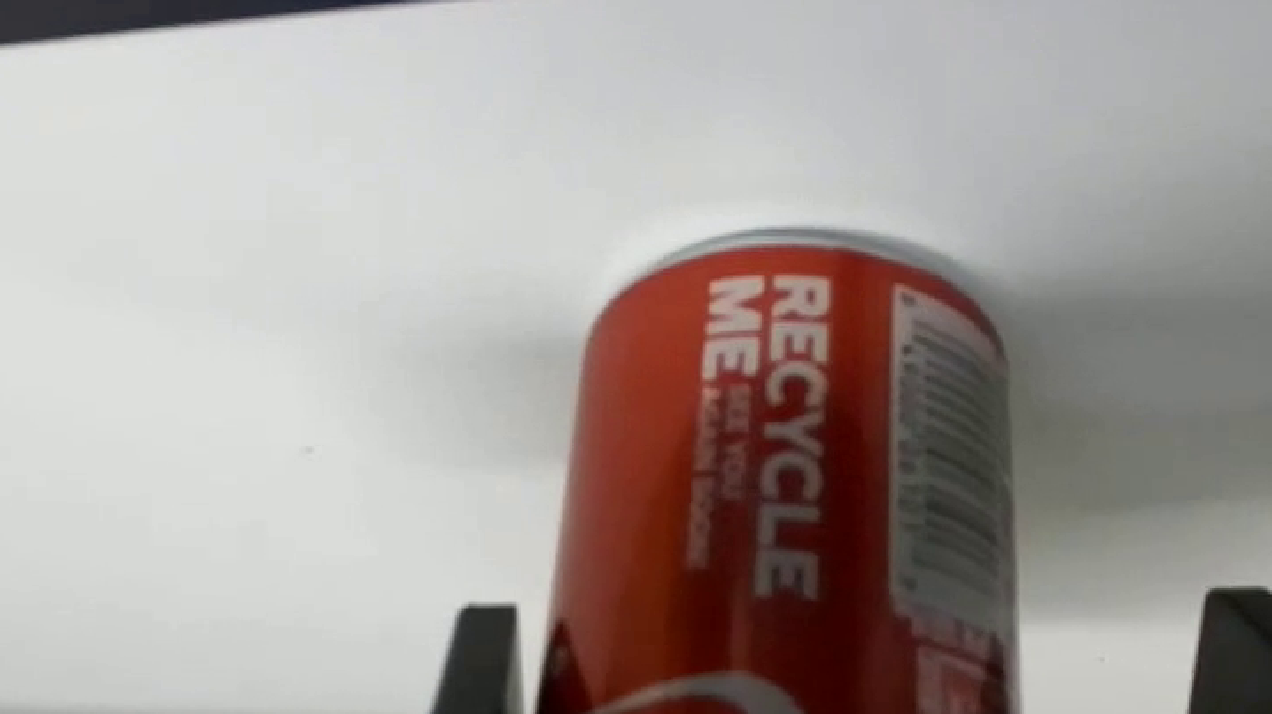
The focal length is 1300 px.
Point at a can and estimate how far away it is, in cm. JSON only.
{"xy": [775, 706], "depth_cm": 13.4}
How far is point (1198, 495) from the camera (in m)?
0.198
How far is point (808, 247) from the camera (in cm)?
15.4
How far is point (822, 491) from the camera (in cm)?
14.3
